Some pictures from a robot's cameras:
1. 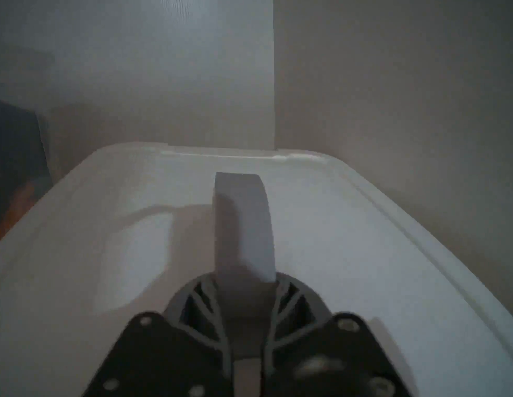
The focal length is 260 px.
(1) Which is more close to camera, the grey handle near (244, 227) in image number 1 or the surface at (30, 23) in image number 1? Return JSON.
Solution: {"answer": "grey handle near (244, 227) in image number 1"}
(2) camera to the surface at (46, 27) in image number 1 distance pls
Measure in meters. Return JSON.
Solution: {"answer_m": 0.366}
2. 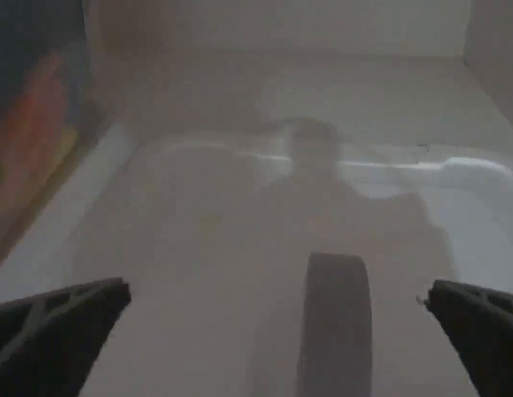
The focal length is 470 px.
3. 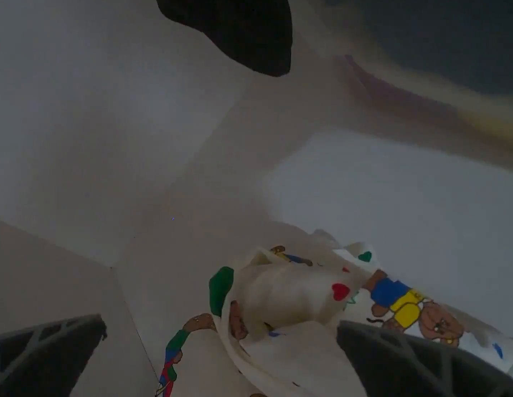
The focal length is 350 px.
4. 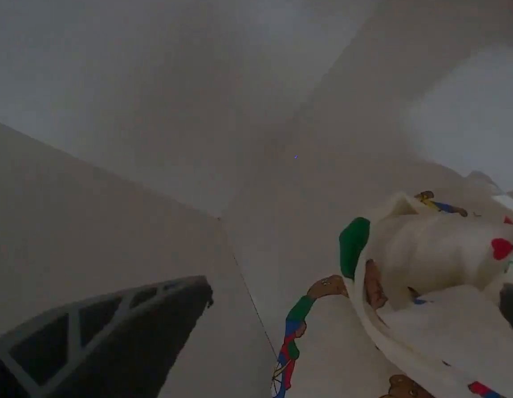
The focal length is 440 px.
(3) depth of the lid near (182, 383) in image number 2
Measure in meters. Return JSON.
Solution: {"answer_m": 0.198}
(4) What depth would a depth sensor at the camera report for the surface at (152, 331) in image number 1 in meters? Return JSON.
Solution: {"answer_m": 0.072}
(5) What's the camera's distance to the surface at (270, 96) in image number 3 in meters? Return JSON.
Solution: {"answer_m": 0.466}
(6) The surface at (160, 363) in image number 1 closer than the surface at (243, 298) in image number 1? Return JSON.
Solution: {"answer": true}
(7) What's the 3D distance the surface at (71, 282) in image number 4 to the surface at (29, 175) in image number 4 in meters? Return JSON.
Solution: {"answer_m": 0.118}
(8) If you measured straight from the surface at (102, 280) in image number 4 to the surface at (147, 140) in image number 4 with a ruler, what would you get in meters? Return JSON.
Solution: {"answer_m": 0.175}
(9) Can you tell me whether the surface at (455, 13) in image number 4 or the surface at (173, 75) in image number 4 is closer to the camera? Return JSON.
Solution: {"answer": "surface at (455, 13) in image number 4"}
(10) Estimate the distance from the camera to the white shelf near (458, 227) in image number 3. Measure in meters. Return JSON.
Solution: {"answer_m": 0.247}
